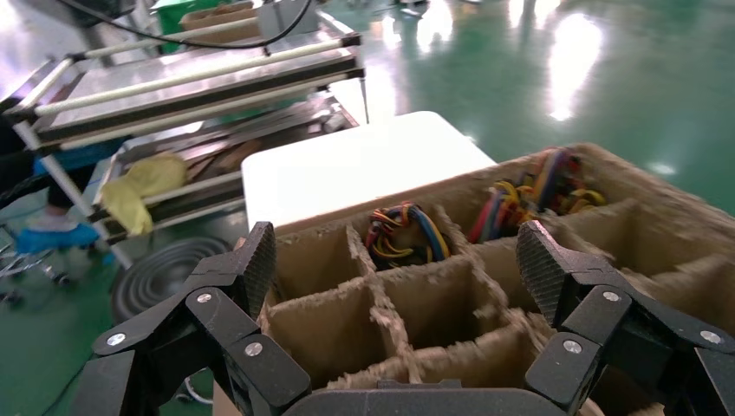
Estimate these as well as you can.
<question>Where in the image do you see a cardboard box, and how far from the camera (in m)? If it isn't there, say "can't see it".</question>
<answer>(607,165), 0.4 m</answer>
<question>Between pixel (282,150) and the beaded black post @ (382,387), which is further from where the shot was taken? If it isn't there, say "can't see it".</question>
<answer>can't see it</answer>
